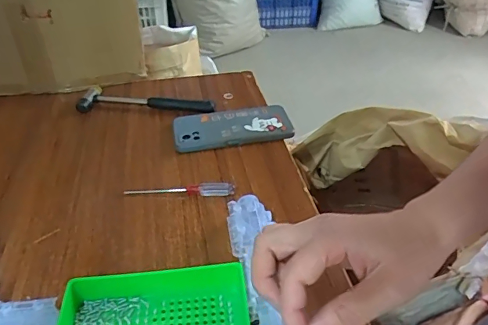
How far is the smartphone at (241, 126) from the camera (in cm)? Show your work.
Edge pixels: (173, 136), (289, 119)
Real span across the view ≈ 16.6 cm
Span in the image = √((289 − 173)² + (136 − 119)²) = 117 px
Focal length ≈ 430 px
Distance from the camera = focal length × real span / span in the image = 430 × 16.6 / 117 = 61.0 cm
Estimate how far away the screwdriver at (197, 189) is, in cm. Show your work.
Edge pixels: (123, 194), (235, 188)
Real span across the view ≈ 13.1 cm
Span in the image = √((235 − 123)² + (194 − 188)²) = 112 px
Distance from the camera = focal length × real span / span in the image = 430 × 13.1 / 112 = 50.3 cm
